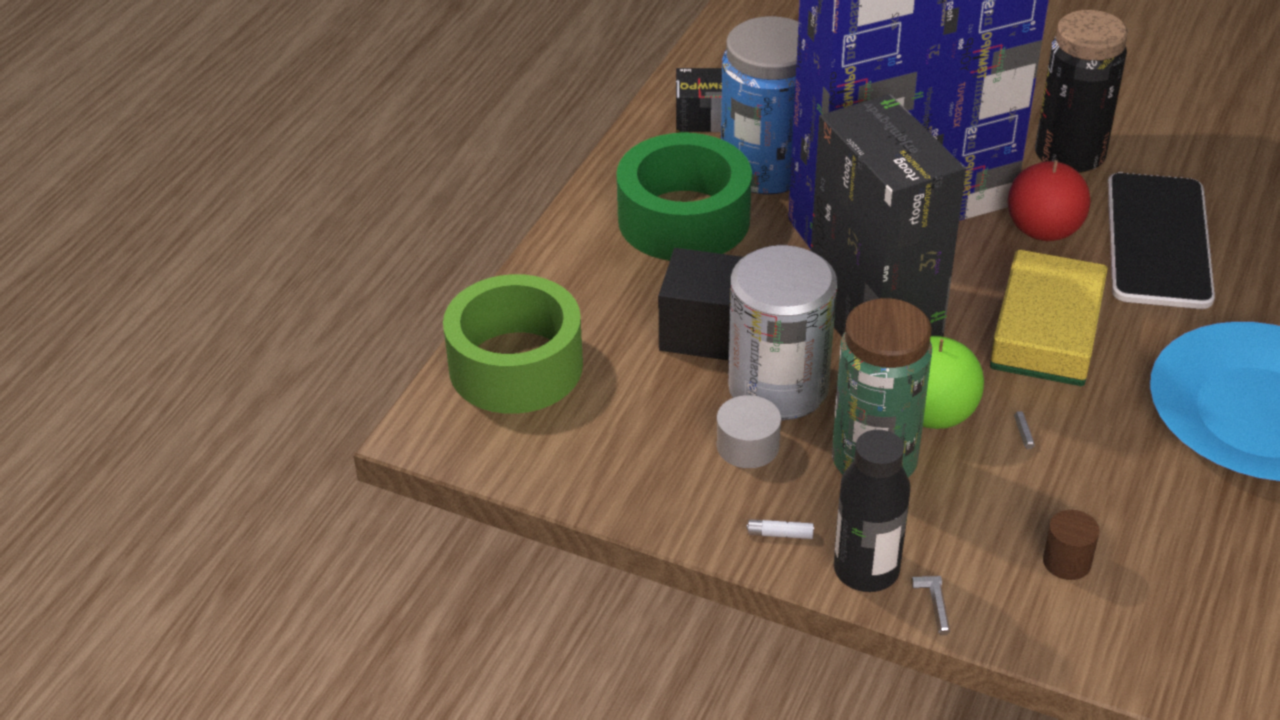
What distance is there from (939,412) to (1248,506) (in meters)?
0.220

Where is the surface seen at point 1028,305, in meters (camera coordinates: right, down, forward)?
(0.291, -0.041, 1.342)

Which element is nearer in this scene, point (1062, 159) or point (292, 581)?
point (1062, 159)

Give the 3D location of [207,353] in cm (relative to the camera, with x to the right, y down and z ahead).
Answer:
(-61.5, -0.9, 254.8)

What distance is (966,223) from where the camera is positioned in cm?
146.4

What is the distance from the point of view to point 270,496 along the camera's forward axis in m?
2.345

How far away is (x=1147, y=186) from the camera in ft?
4.865

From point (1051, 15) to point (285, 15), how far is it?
1.840 metres

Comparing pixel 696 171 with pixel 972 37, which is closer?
pixel 972 37

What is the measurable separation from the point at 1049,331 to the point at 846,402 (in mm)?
203

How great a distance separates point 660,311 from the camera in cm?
133.0

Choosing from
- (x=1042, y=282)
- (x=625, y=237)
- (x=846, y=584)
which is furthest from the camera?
(x=625, y=237)

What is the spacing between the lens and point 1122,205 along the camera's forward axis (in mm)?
1465

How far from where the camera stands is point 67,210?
2793 mm

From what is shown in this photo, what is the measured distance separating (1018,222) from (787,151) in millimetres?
194

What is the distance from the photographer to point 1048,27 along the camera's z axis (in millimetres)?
1674

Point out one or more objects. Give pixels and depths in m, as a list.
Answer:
- box (886, 209): 1.232 m

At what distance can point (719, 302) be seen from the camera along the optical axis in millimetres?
1313
